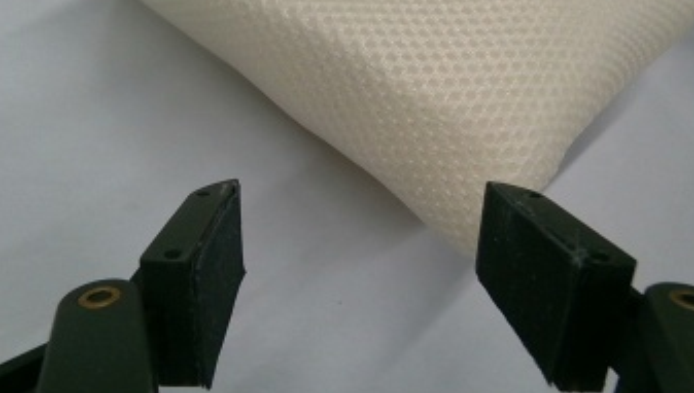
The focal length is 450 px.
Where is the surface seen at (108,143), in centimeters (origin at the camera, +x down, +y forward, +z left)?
(-2.1, 16.9, 9.4)

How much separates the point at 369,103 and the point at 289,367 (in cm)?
9.6

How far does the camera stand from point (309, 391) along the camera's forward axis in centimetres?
15.3

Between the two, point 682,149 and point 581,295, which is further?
point 682,149

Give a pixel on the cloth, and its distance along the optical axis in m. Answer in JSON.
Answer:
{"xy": [435, 75], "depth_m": 0.157}

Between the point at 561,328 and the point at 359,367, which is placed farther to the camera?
the point at 359,367

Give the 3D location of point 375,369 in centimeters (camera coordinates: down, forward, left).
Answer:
(6.3, 16.2, -1.0)

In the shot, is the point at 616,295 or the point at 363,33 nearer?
the point at 616,295

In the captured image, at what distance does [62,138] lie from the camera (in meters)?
0.17

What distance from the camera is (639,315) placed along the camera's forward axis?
0.236 feet

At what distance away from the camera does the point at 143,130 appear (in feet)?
0.57

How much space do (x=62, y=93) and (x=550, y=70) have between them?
0.19 m

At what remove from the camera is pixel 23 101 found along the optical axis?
16.6cm

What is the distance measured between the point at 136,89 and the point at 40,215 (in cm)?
6.3

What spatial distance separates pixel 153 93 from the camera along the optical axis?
0.18m

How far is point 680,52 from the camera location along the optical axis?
29.2 cm

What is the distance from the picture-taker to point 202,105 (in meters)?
0.19

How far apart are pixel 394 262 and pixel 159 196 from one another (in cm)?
9.5
